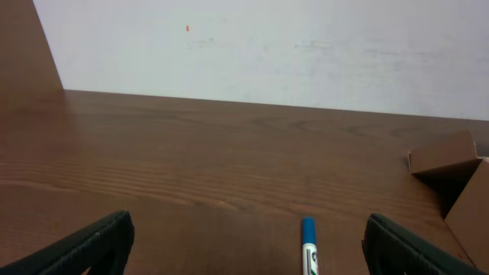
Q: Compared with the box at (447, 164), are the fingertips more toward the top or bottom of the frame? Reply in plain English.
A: The fingertips are nearer the bottom of the frame than the box at (447, 164).
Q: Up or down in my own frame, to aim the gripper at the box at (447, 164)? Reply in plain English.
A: For pointing at the box at (447, 164), the required vertical shift in gripper coordinates is down.
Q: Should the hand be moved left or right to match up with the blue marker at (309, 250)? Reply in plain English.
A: With respect to the fingers, the blue marker at (309, 250) is located on the right.
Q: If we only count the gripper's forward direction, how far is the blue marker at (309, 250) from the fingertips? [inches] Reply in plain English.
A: The forward distance from the fingertips along the gripper's pointing direction to the blue marker at (309, 250) is 4.3 in.
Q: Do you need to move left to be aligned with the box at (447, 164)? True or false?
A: False
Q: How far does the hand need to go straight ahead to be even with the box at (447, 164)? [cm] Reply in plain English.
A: The box at (447, 164) lies ahead of the gripper tips, along the gripper axis, by 20.0 cm.
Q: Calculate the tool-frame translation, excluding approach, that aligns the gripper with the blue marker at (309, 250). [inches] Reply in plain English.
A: The sideways and vertical offset from the gripper's axis to the blue marker at (309, 250) is 2.6 in right and 5.8 in down.
